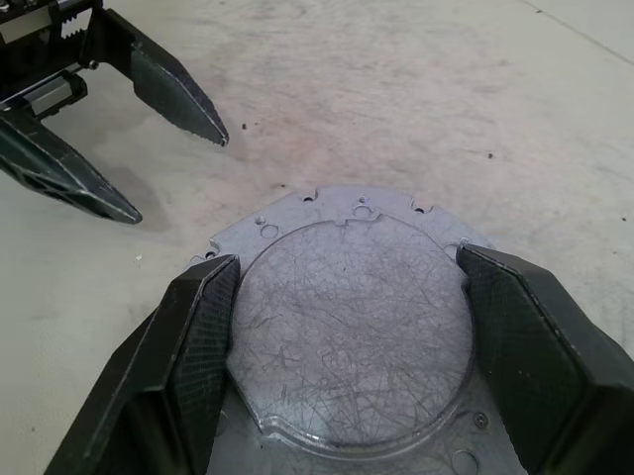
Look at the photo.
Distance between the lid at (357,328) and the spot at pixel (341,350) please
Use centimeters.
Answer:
Roughly 0.7 cm in a straight line.
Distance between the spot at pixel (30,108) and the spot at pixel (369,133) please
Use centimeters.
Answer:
Roughly 14.6 cm in a straight line.
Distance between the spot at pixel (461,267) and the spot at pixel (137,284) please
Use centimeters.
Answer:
Roughly 10.9 cm in a straight line.
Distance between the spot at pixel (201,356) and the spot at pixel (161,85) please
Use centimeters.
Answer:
Roughly 13.9 cm in a straight line.
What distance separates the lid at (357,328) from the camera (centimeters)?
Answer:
Its depth is about 8.9 cm.
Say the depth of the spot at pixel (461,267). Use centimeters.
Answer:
9.9 cm or so.
